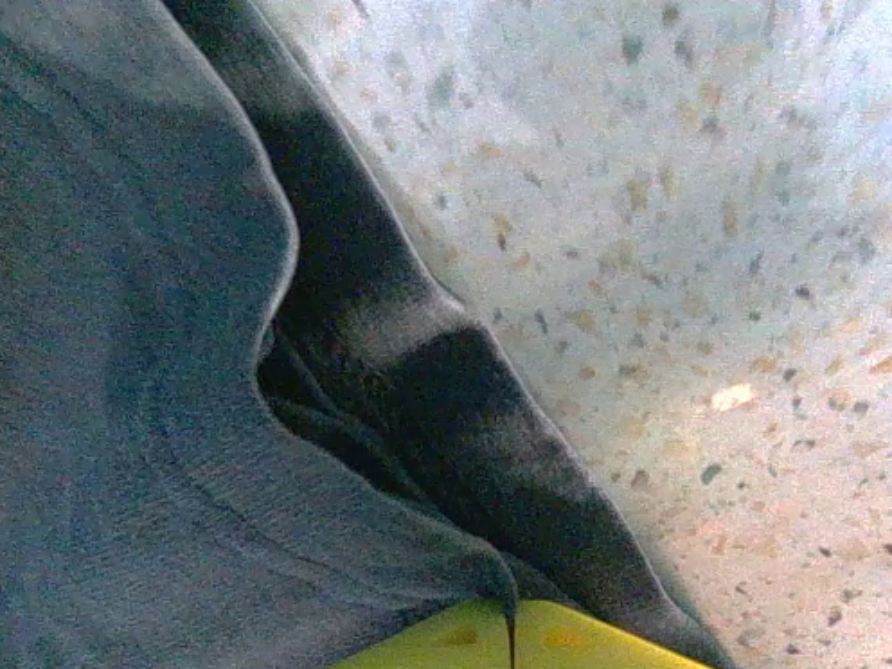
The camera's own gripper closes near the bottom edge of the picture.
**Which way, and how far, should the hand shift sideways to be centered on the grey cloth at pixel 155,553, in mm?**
Roughly 51mm left for the grey cloth at pixel 155,553.

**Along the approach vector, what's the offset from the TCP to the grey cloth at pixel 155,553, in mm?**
Something like 9mm.

